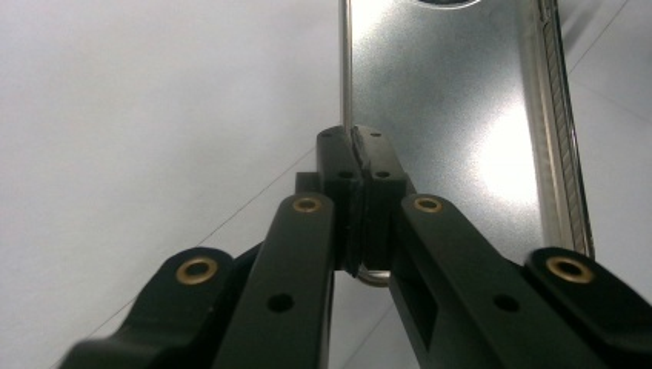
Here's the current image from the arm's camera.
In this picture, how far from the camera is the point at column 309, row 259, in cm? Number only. 6.3
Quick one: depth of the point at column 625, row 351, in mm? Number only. 49
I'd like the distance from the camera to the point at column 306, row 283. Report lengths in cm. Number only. 5.7
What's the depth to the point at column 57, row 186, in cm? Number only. 18.2
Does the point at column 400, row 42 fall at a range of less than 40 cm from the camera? Yes.
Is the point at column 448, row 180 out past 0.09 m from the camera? Yes.
